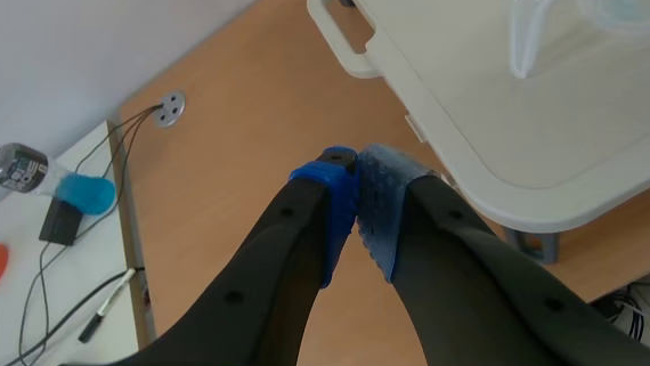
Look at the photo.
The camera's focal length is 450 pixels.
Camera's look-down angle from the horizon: 58 deg
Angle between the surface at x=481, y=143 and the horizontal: 3 deg
